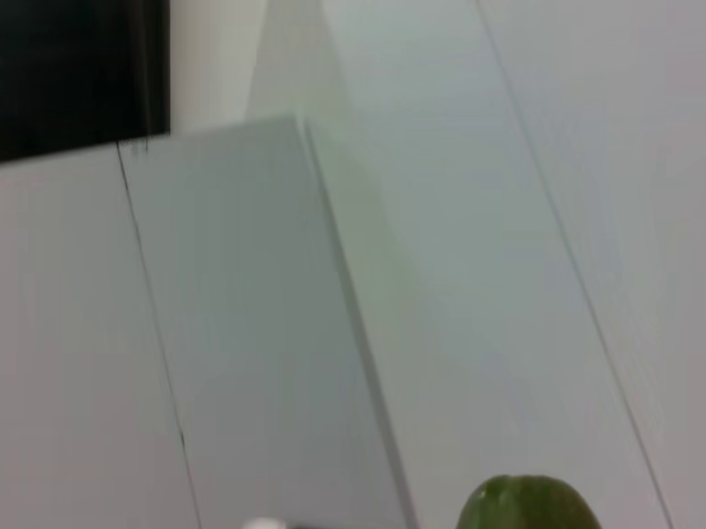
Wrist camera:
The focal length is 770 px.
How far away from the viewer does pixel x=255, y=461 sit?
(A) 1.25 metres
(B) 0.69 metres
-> A
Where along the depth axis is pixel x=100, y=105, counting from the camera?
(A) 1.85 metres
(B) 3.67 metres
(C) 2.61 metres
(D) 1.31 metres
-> B
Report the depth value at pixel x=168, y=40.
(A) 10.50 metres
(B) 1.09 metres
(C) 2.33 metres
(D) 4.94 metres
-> C
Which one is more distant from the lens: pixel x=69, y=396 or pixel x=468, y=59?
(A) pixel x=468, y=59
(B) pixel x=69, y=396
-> B
